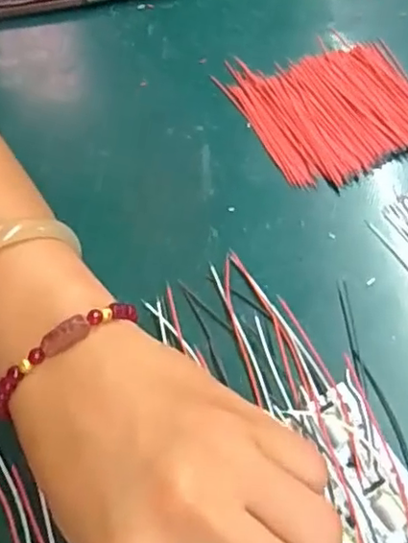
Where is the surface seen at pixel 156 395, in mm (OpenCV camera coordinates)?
(-16, 40, 214)

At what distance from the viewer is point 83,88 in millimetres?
372

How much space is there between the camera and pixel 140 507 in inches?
7.54

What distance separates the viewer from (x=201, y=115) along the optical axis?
0.349 meters

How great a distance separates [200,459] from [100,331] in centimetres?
6.4

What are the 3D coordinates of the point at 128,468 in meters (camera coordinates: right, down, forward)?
(-0.023, 0.058, 0.199)

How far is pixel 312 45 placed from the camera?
0.364 meters

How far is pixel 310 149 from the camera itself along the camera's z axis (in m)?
0.330

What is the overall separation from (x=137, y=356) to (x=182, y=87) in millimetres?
199

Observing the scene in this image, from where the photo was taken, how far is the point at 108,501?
0.644 feet

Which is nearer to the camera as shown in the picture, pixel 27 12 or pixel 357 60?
pixel 357 60

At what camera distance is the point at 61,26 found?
39.6cm

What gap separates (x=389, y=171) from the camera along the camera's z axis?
32.6 cm

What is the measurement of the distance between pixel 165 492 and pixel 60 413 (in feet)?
0.163

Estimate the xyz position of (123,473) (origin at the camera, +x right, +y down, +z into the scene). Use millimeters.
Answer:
(-25, 60, 199)

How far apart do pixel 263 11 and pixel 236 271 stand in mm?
200

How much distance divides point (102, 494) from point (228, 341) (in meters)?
0.114

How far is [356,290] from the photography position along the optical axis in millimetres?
299

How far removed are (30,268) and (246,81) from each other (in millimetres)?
192
